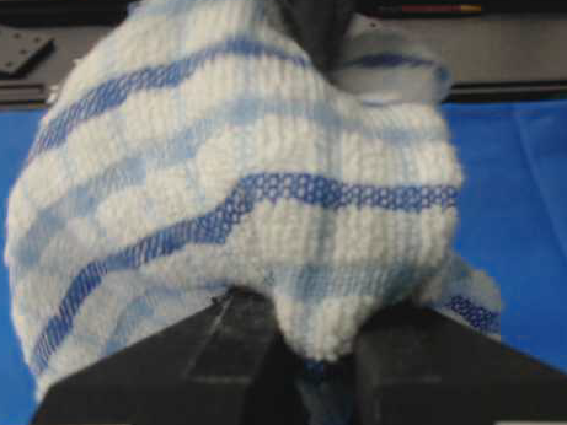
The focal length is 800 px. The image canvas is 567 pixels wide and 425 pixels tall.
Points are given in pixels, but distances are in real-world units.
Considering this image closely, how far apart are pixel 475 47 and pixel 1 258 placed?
44.4 centimetres

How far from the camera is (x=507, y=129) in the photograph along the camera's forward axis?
24.11 inches

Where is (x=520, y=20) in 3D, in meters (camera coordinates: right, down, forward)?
(0.225, -0.182, 0.756)

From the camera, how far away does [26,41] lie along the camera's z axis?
2.355ft

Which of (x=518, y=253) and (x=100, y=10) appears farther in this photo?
(x=100, y=10)

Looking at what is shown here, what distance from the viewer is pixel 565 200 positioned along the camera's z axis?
1.798ft

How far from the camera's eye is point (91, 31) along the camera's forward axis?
73.7cm

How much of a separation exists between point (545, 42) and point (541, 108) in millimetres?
119

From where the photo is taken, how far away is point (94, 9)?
29.58 inches

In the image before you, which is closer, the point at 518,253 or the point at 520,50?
the point at 518,253

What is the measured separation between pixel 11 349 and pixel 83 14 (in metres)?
0.393

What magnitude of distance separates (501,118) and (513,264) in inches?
6.48

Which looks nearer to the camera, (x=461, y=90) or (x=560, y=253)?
(x=560, y=253)

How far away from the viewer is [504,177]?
56.8 centimetres

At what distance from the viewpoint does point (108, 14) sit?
2.464 ft

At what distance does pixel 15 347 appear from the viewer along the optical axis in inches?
17.95

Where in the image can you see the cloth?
[239, 188]

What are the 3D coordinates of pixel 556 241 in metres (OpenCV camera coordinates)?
(0.179, 0.019, 0.517)
